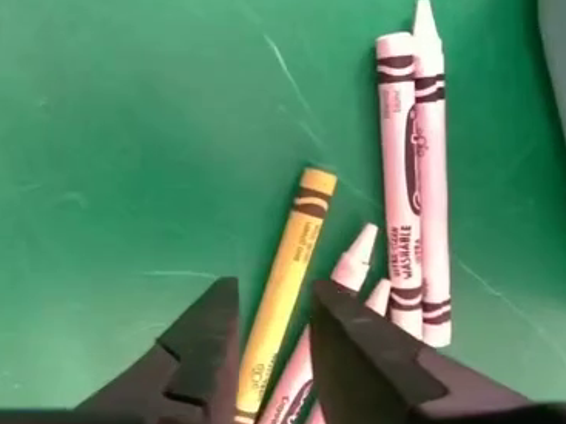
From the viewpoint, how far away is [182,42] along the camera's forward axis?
12.1cm

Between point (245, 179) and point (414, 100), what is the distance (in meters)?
0.05

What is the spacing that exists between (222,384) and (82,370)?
74 mm

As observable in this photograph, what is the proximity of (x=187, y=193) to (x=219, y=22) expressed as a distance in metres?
0.04

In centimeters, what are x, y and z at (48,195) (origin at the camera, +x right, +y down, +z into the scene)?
(-5.7, -0.4, 11.7)

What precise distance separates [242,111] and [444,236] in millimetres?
64

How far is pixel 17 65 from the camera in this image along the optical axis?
0.363 feet

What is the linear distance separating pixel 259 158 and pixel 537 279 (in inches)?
3.73

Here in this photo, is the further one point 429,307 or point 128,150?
point 429,307

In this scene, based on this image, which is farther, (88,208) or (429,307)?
(429,307)

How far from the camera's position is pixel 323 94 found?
5.21 inches

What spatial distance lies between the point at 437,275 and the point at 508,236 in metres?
0.03

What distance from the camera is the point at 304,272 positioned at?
5.21 inches

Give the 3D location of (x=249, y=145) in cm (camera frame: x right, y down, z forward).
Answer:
(-0.9, -1.7, 12.9)

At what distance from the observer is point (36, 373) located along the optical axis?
12.2 cm

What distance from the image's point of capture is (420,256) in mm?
138

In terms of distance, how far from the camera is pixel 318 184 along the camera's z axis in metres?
0.13

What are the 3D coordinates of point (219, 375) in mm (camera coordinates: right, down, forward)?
(-9, 22, 66)

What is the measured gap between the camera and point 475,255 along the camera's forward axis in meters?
0.15

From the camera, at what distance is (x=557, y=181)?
15.6 centimetres

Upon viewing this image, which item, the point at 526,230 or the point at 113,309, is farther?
the point at 526,230
